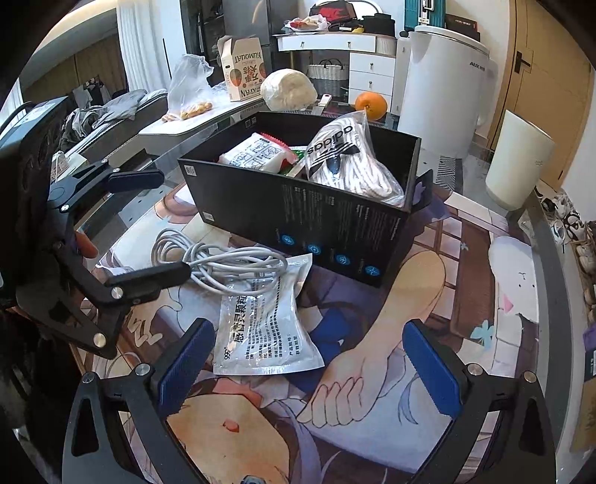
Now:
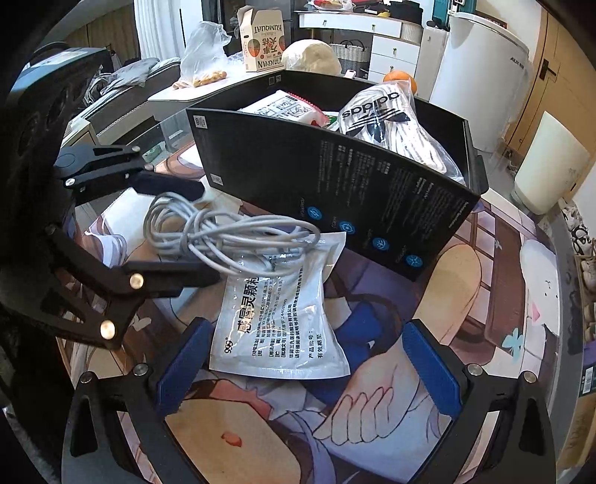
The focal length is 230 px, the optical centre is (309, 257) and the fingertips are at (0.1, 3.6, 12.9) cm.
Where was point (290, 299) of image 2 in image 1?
[271, 311]
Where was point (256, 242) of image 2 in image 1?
[238, 268]
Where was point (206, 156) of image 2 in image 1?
[197, 198]
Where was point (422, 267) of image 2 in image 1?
[380, 275]
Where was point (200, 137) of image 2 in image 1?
[191, 182]
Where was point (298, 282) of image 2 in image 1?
[277, 298]
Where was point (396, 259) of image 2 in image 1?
[358, 271]
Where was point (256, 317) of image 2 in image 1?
[247, 329]
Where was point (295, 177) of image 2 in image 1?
[268, 212]
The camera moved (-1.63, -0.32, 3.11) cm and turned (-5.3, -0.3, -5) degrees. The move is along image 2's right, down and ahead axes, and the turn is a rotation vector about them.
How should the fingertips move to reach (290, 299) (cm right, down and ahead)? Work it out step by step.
In image 1: (271, 311)
Lens distortion: small
Without the rotation = (271, 311) rotated by (5.3, 0.3, 5) degrees = (269, 286)
Shift in x = 269 - 290 = -21 px
Pixels from centre = 269 - 309 = -40 px
Depth = (focal length * move right - pixels from centre * move ahead) / shift = (230 * (-1.63) - (-40) * 3.11) / (-21) = (-374.9 - (-124.4)) / (-21) = -250.5 / (-21) = 11.9 cm
Right of the camera = (x - centre x) * depth / focal length = (290 - 309) * 11.9 / 230 = -1.0 cm
Down from the camera = (y - centre y) * depth / focal length = (299 - 257) * 11.9 / 230 = 2.2 cm
From the fingertips = (right, down, depth) - fingertips = (-1.0, 2.2, 11.9) - (0.1, 3.6, 12.9) = (-1.1, -1.4, -1.0) cm
Is that point where the fingertips would close? maybe
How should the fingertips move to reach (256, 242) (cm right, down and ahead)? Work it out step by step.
In image 1: (238, 268)
Lens distortion: too large to triangulate
Estimated depth: about 11.2 cm
Right of the camera = (x - centre x) * depth / focal length = (256 - 309) * 11.2 / 230 = -2.6 cm
Down from the camera = (y - centre y) * depth / focal length = (242 - 257) * 11.2 / 230 = -0.7 cm
From the fingertips = (right, down, depth) - fingertips = (-2.6, -0.7, 11.2) - (0.1, 3.6, 12.9) = (-2.7, -4.3, -1.7) cm
Is that point where the fingertips would close? no
